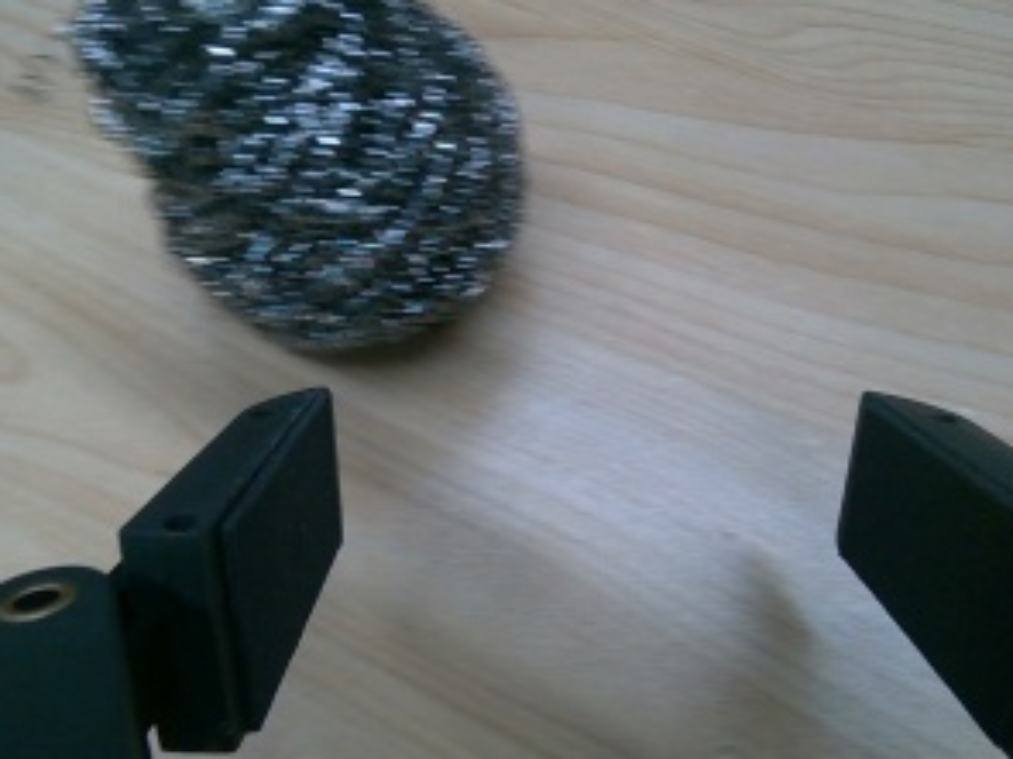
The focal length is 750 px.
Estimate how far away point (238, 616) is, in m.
0.065
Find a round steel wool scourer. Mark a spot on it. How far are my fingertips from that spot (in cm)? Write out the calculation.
Where the fingertips would meet: at (586, 455), depth: about 11.2 cm
Round steel wool scourer: at (314, 115), depth: about 9.8 cm
Forward = object depth - fingertip depth = 9.8 - 11.2 = -1.4 cm
Right of the fingertips: about -3.7 cm
Down from the fingertips: about -4.6 cm
Distance = sqrt(forward^2 + right^2 + down^2) = sqrt((-1.4)^2 + (-3.7)^2 + (-4.6)^2) = 6.1 cm
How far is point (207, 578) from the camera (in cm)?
6.2
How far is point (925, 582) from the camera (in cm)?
7.8
